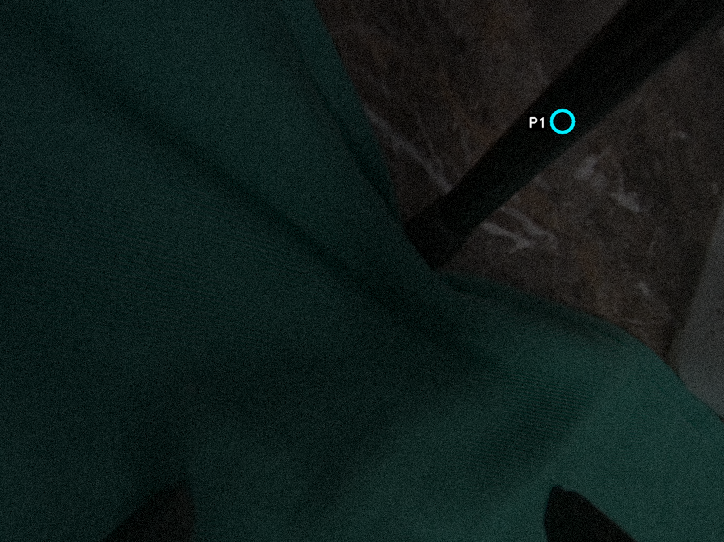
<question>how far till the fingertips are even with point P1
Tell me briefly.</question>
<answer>Estimated 20 mm.</answer>
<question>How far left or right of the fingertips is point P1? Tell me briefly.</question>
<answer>About 39 mm to the right.</answer>
